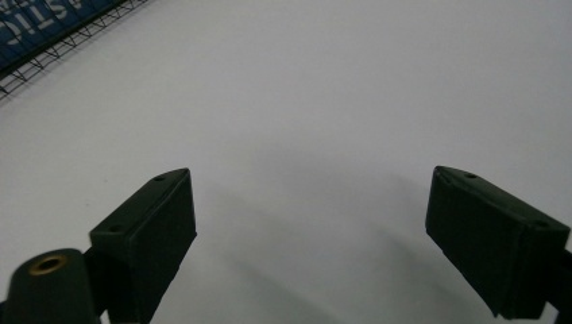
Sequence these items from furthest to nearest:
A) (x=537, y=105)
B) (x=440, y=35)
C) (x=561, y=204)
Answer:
(x=440, y=35)
(x=537, y=105)
(x=561, y=204)

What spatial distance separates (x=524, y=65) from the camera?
0.166m

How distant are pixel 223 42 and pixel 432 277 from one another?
0.603 ft

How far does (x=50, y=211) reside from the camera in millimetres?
138

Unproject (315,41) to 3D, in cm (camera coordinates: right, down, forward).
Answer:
(1.9, -7.9, 19.3)

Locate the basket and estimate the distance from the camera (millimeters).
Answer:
(41, 53), 212 millimeters

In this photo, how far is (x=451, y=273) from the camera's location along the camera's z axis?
109mm

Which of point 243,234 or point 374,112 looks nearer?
point 243,234

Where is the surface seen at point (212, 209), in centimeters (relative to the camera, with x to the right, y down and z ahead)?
(-3.3, 2.2, 13.2)

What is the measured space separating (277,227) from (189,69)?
0.123m

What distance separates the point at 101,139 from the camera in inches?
6.31

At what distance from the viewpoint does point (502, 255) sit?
65 millimetres

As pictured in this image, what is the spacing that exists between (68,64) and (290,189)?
0.188m

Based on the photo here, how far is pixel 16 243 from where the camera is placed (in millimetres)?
130

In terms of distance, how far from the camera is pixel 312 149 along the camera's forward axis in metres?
0.145

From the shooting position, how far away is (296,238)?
0.122 metres

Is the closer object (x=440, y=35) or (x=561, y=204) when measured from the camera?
(x=561, y=204)
